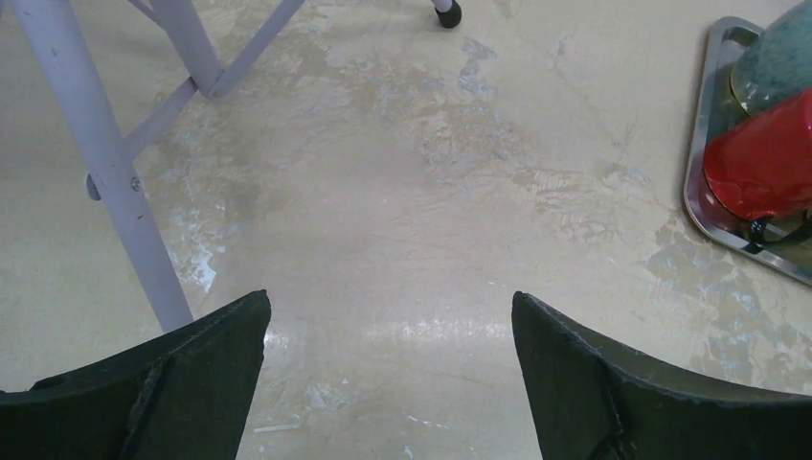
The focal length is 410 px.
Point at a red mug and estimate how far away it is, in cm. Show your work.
Position in the image: (756, 162)
Opposite edges: (757, 116), (757, 242)
Size in pixels = 242 - 116 = 126 px
Real size: about 10.5 cm
Distance = focal length * real size / size in pixels = 410 * 10.5 / 126 = 34.2 cm
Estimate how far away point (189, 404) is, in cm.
9.2
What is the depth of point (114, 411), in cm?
6.9
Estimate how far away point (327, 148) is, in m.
0.304
